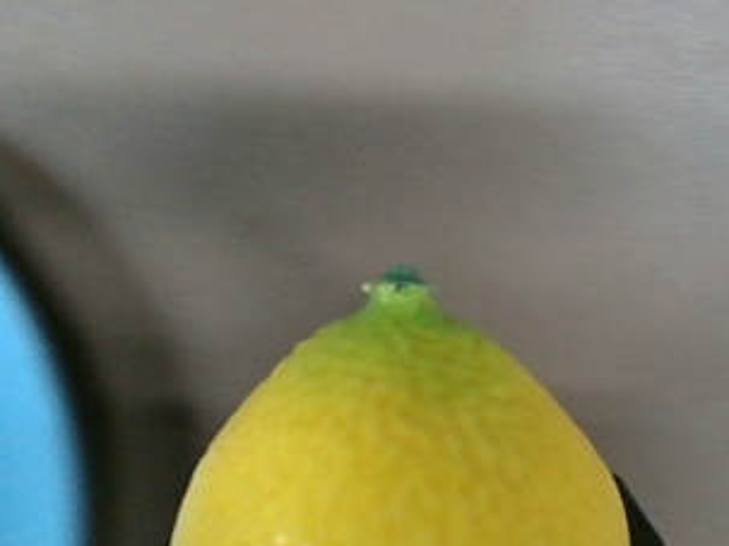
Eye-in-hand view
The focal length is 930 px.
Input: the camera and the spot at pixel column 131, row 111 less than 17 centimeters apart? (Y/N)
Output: N
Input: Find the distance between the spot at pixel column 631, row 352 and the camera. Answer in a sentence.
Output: I'd say 20.6 centimeters.
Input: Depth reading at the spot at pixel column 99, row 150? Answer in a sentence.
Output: I'd estimate 22.5 centimeters.
